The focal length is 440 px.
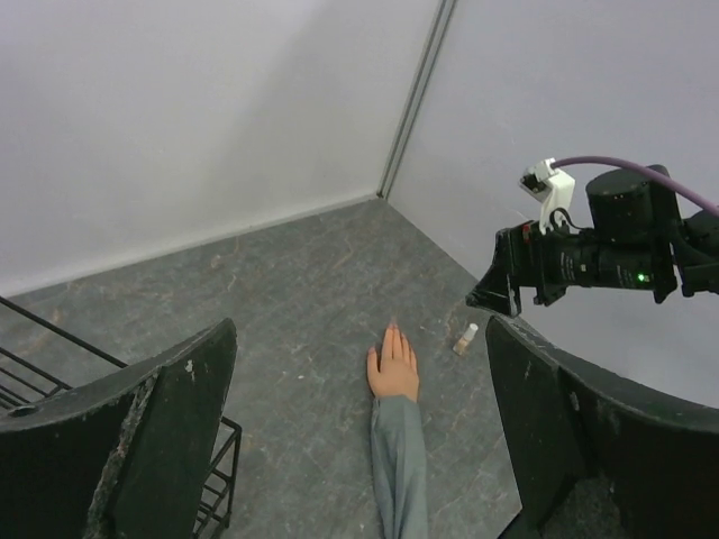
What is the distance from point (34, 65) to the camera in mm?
538

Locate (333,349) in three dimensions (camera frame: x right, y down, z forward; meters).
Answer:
(-0.057, 0.136, 0.761)

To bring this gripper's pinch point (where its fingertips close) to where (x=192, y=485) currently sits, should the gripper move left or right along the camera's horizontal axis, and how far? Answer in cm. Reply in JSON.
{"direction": "left", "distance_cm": 4.3}

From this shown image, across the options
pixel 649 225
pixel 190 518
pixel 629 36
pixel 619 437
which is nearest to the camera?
pixel 619 437

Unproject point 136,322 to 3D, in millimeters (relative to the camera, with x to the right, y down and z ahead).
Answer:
(-366, 83, 698)

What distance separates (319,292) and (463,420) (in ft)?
1.141

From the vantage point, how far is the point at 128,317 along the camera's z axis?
0.701 meters

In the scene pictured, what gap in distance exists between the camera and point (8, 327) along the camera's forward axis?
637mm

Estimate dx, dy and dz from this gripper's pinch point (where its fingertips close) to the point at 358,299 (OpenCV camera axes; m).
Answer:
(-0.012, 0.037, 0.716)

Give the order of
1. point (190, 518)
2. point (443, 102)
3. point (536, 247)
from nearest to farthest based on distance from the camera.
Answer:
point (190, 518) < point (536, 247) < point (443, 102)

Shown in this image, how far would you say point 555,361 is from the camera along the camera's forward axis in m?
0.104

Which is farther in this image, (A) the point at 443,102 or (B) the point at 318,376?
(A) the point at 443,102

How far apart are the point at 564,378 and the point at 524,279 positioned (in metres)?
0.431

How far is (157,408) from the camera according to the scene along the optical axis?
0.091 meters

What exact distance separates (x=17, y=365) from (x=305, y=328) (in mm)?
415

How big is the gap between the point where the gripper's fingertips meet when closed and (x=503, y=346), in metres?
0.047

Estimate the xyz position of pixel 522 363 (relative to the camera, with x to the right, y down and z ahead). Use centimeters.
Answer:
(4.2, 2.5, 11.8)

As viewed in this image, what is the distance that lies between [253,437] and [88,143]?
19.17 inches

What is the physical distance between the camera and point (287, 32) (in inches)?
28.73

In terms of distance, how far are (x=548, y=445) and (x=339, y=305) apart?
2.445 feet

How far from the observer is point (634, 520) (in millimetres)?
71

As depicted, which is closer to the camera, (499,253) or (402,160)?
(499,253)

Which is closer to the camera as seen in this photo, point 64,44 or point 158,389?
point 158,389

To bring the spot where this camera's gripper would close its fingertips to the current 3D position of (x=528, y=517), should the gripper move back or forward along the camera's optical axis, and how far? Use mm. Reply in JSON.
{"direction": "back", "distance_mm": 38}

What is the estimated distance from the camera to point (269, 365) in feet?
2.312

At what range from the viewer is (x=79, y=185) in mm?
662

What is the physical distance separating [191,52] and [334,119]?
0.337 meters
